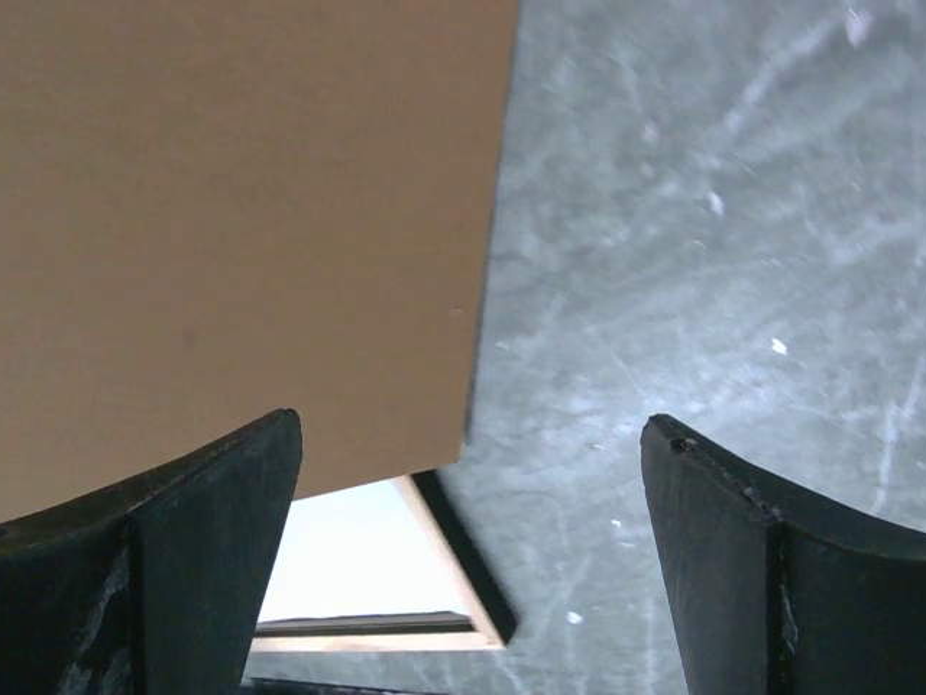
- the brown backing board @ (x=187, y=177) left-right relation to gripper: Left
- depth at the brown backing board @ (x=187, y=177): 23.2 centimeters
